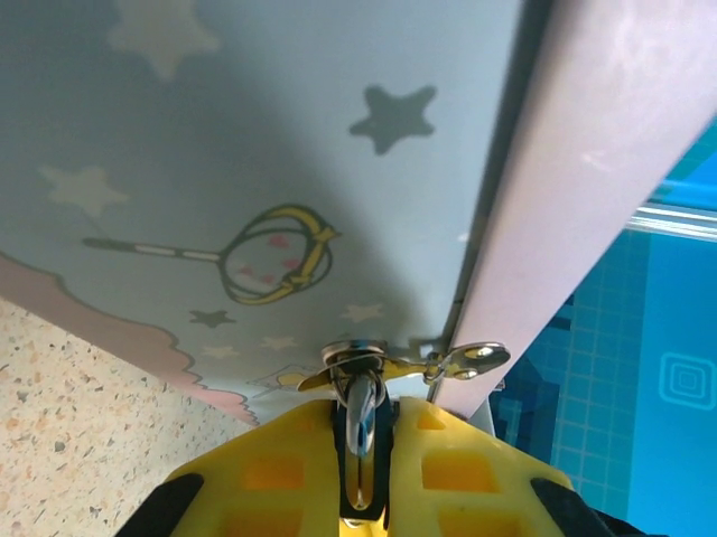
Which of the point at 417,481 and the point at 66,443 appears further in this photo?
the point at 66,443

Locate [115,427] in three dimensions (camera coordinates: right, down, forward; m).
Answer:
(-0.080, 0.053, 0.142)

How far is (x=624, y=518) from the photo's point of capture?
2.040 ft

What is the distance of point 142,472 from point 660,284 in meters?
0.802

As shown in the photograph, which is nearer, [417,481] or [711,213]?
[417,481]

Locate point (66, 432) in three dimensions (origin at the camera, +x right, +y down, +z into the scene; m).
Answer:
(-0.083, 0.047, 0.122)

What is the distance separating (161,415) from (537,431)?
2.131 ft

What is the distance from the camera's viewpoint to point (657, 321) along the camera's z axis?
2.286 ft

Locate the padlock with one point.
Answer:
(356, 361)

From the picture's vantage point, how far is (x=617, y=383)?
0.678m

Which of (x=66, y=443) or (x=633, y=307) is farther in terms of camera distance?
(x=633, y=307)

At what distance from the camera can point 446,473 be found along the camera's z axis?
68mm

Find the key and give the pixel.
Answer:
(476, 357)

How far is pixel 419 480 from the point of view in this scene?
0.201 ft

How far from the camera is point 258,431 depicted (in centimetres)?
7.7

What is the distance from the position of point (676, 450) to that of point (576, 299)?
0.844 feet

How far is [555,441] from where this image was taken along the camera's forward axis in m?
0.666

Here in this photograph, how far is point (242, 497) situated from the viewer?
2.28 inches

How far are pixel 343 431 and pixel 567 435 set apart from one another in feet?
2.333
